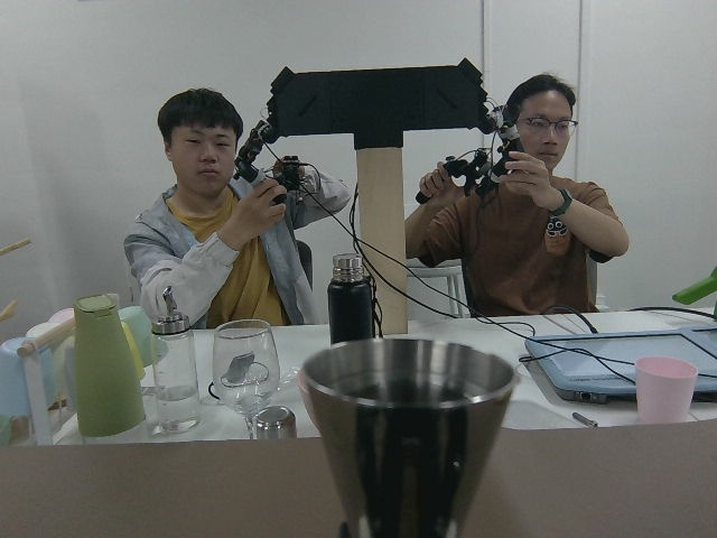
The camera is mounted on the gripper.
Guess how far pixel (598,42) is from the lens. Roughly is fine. 7 ft
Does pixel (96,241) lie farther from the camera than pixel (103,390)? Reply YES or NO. YES
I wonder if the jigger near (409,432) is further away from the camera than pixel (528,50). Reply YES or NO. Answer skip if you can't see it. NO
